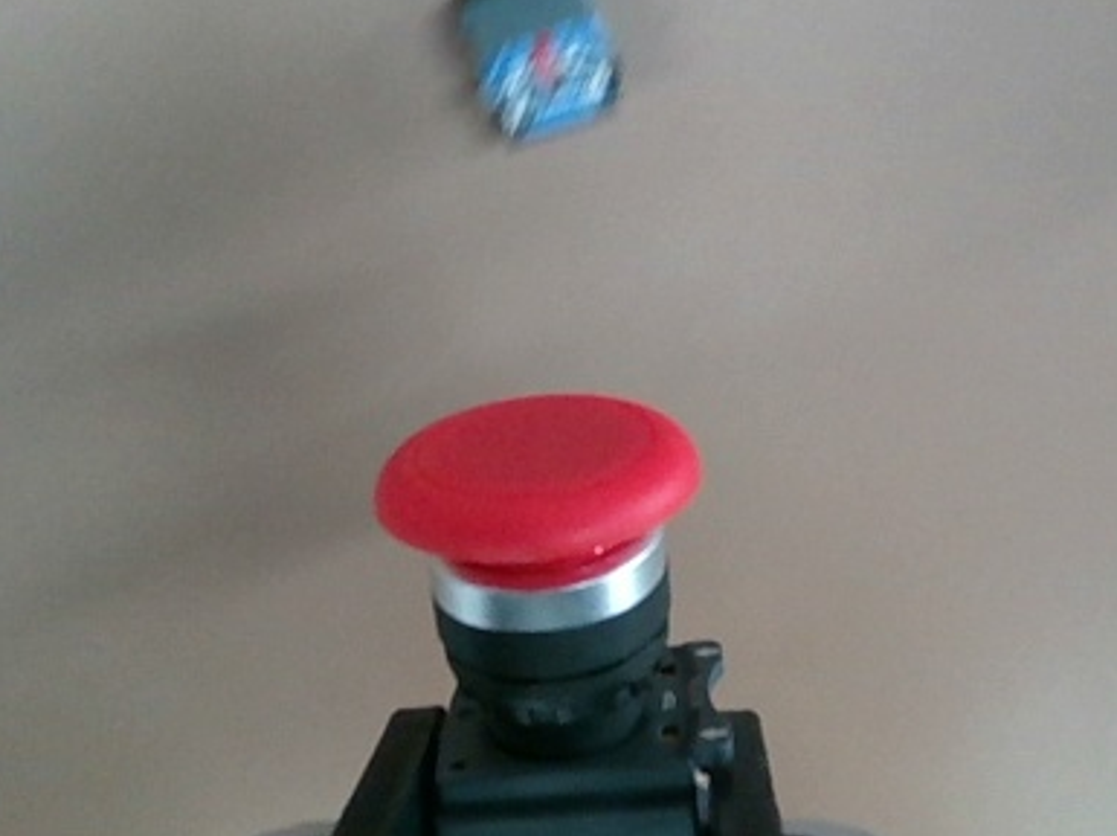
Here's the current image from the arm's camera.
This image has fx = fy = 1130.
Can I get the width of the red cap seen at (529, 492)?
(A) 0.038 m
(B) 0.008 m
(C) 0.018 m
(A) 0.038 m
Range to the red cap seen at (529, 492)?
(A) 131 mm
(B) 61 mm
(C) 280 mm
(A) 131 mm
